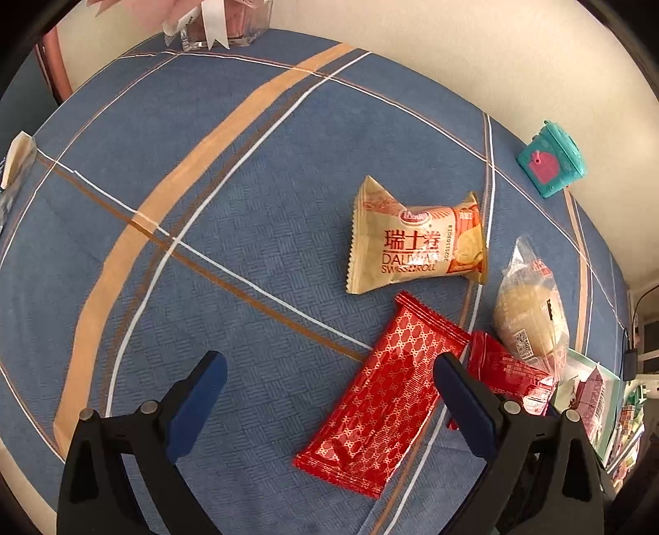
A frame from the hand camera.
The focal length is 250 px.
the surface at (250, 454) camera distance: 110mm
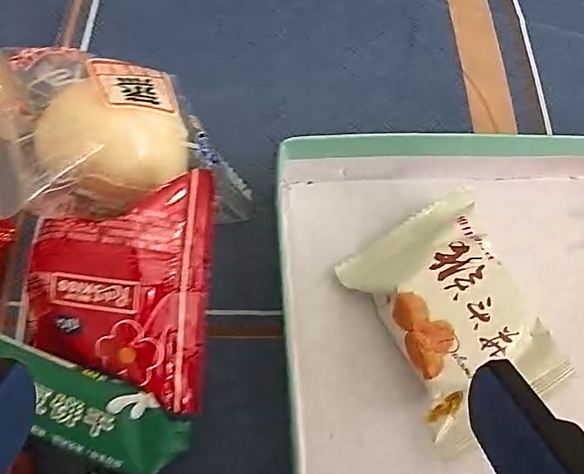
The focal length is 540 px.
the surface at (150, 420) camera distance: 146mm
